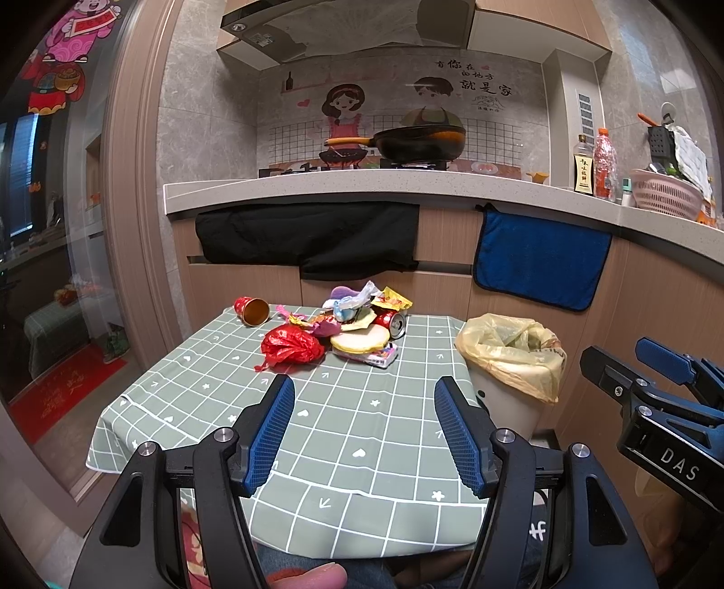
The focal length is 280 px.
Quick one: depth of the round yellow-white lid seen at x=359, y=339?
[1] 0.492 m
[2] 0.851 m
[1] 0.492 m
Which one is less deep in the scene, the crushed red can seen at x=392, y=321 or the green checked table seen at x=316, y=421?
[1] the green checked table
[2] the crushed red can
[1] the green checked table
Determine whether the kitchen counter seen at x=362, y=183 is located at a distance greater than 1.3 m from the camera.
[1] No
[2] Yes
[1] No
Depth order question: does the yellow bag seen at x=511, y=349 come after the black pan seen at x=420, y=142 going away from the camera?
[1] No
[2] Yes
[1] No
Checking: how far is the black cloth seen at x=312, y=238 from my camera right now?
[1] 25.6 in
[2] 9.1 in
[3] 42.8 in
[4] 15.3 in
[1] 25.6 in
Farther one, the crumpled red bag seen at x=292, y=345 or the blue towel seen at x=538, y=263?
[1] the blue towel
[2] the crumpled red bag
[1] the blue towel
